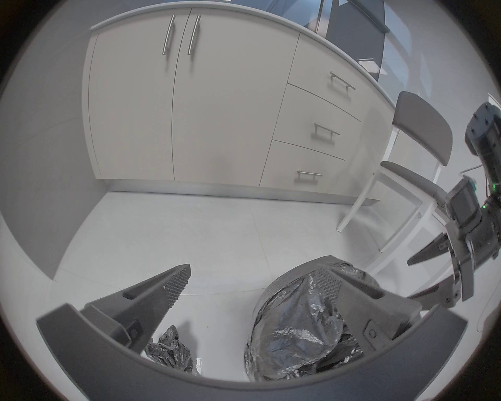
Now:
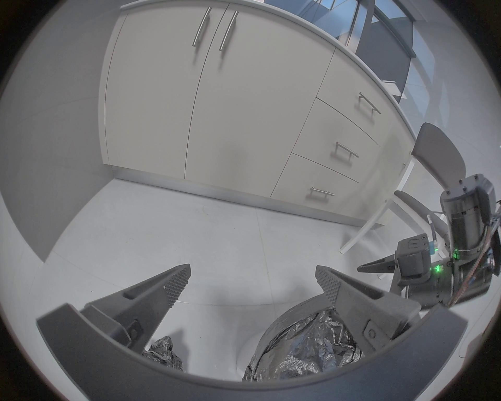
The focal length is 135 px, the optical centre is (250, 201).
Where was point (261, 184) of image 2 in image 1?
[248, 175]
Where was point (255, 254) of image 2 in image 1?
[252, 242]
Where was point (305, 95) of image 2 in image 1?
[276, 82]
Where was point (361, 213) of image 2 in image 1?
[353, 190]
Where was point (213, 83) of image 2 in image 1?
[187, 86]
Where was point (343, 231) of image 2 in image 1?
[337, 211]
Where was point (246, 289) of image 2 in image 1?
[246, 276]
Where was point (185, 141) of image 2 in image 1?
[169, 144]
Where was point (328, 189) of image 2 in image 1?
[315, 170]
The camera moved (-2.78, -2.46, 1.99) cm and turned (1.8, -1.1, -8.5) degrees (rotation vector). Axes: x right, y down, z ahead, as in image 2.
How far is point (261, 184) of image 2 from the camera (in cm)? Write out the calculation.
In image 1: (248, 175)
Lens distortion: small
With the camera's turn undone = (248, 175) rotated by (-1.8, 1.1, 8.5) degrees = (254, 180)
Shift in x = 254 - 261 = -7 px, too small to triangulate
Estimated depth ≈ 56.6 cm
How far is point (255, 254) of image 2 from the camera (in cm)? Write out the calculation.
In image 1: (252, 242)
Lens distortion: small
With the camera's turn undone = (252, 242) rotated by (-1.8, 1.1, 8.5) degrees = (248, 247)
Shift in x = 248 - 255 = -7 px, too small to triangulate
Estimated depth ≈ 48.0 cm
